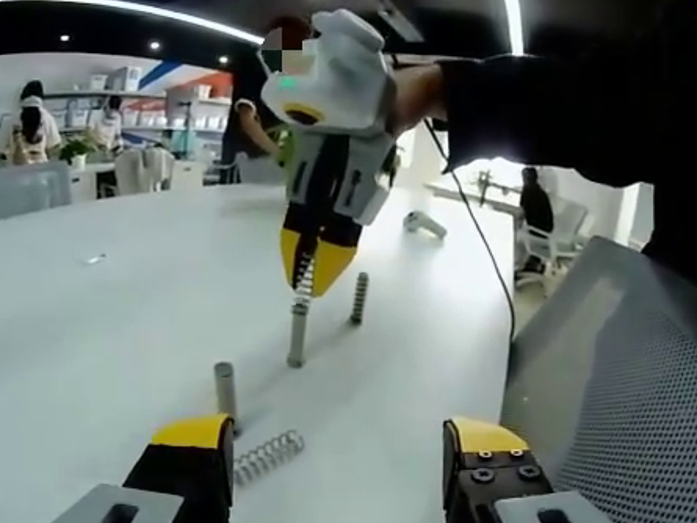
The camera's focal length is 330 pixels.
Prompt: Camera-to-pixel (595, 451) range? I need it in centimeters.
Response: Around 14.1 cm.

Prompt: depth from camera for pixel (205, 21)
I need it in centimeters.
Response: Around 321.6 cm.

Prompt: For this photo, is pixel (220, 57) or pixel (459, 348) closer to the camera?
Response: Pixel (459, 348).

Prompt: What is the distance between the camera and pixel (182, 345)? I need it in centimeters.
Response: Around 28.0 cm.

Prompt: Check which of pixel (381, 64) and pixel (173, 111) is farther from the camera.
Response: Pixel (173, 111).

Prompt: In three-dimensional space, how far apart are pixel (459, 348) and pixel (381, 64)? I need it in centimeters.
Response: Around 29.2 cm.

